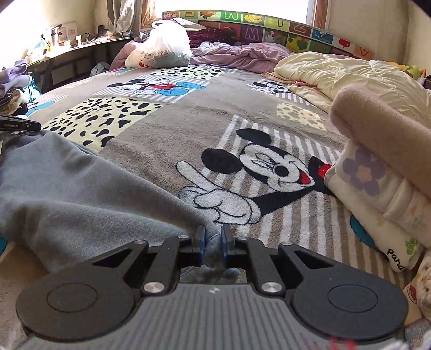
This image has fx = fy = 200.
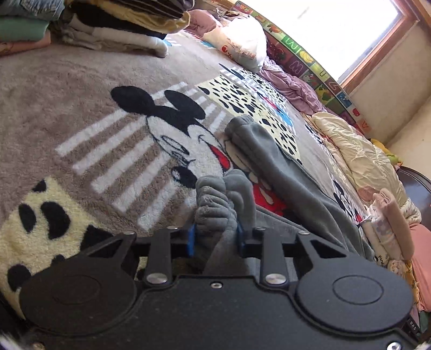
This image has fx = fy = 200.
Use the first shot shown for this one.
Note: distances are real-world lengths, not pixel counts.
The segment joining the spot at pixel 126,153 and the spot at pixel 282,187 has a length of 9.4 in.
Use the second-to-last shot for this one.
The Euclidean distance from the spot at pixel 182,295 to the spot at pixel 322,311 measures 1.7 in.
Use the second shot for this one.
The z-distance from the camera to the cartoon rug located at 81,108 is 6.4 in.
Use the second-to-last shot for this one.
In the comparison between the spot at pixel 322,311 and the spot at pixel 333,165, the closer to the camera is the spot at pixel 322,311.
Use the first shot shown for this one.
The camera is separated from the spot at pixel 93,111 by 16.8 in.
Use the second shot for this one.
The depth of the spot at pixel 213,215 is 5.5 in.
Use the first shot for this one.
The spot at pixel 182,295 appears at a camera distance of 2.1 in.
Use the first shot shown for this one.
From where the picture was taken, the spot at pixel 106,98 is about 20.0 in away.
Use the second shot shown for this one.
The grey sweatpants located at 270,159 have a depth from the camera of 11.3 in.
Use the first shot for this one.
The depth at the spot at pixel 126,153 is 11.6 in.
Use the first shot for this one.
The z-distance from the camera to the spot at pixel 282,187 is 10.3 in.
